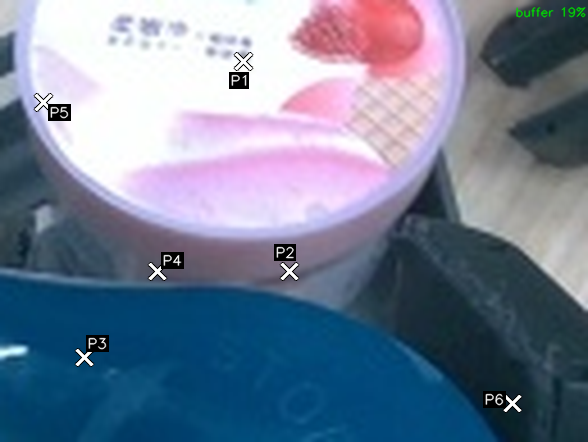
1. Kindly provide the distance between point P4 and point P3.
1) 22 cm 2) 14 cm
2
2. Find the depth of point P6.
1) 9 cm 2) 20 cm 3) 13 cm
1
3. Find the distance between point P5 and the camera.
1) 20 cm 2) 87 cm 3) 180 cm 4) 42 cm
1
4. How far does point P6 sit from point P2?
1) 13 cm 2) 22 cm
1
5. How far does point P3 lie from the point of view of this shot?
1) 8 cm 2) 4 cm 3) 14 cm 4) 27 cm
1
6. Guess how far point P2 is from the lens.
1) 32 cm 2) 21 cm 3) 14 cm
2
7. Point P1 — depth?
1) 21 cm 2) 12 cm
1
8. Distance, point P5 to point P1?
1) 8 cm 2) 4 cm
2
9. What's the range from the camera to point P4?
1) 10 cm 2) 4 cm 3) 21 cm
3
